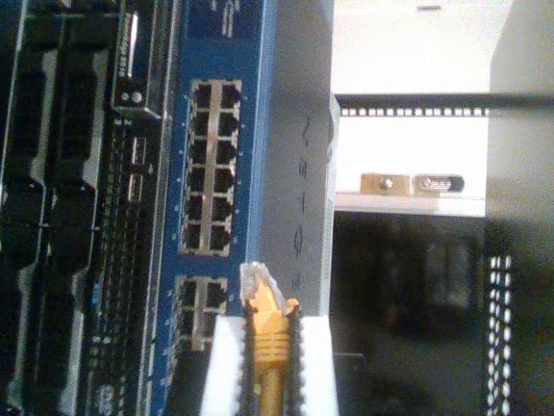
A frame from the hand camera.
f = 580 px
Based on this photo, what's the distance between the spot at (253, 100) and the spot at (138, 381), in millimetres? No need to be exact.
144mm

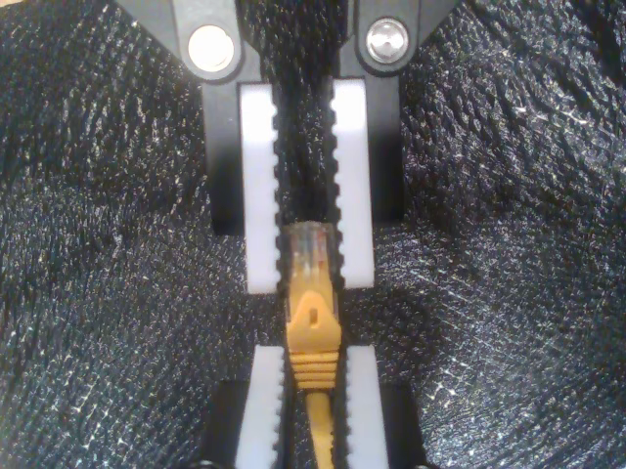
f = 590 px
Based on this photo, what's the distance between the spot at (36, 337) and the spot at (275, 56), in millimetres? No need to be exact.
254mm

